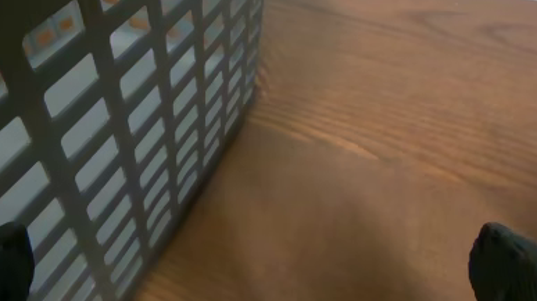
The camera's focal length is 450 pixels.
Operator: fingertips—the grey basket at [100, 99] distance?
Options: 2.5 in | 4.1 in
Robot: 4.1 in
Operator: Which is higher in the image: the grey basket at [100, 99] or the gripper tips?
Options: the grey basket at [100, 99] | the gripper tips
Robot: the grey basket at [100, 99]
